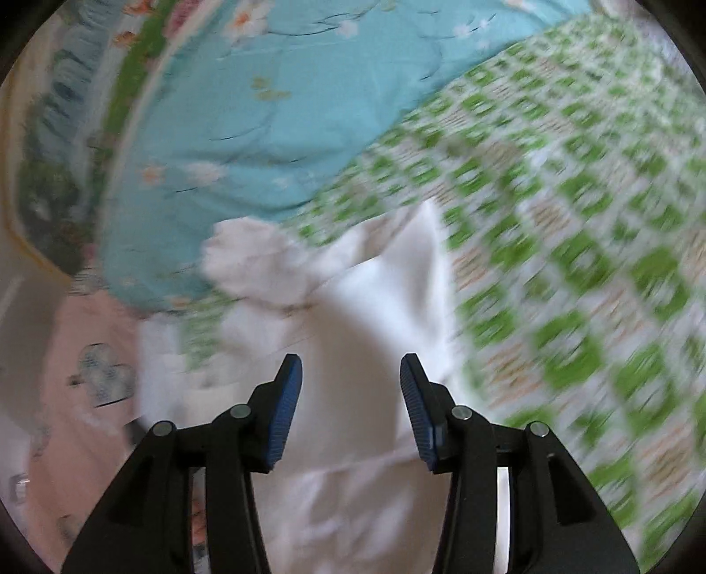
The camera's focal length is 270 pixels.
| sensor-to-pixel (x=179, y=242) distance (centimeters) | 48.4 |
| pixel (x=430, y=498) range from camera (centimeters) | 12.7 |
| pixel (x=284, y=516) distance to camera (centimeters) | 19.5 |
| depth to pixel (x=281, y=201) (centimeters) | 42.8 |
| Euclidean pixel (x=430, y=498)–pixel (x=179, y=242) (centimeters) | 58.9 |
